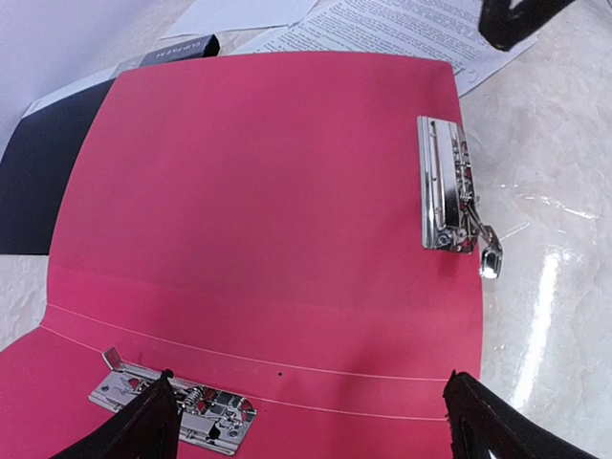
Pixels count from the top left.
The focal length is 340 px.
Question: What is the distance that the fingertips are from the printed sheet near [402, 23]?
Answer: Measured from the fingertips, the printed sheet near [402, 23] is 0.328 m away.

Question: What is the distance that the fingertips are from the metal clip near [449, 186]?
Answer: Measured from the fingertips, the metal clip near [449, 186] is 0.142 m away.

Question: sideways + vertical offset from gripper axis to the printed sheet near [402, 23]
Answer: In the gripper's frame, pointing the fingers straight at the printed sheet near [402, 23] calls for a shift of 0.094 m to the right and 0.146 m up.

